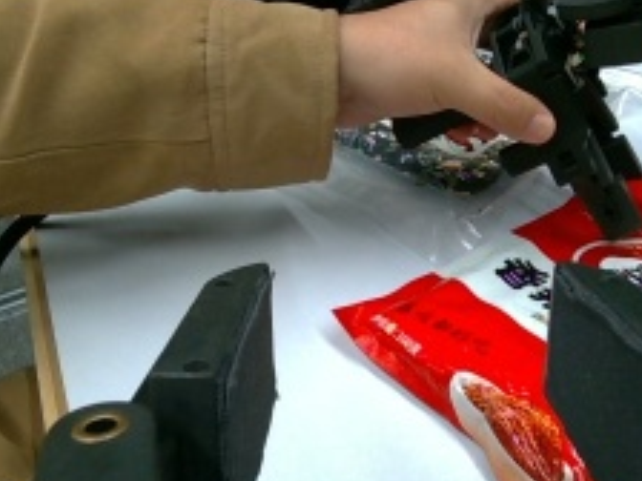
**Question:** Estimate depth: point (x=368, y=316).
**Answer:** 31.2 centimeters

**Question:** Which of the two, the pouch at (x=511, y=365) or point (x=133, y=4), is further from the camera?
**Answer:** point (x=133, y=4)

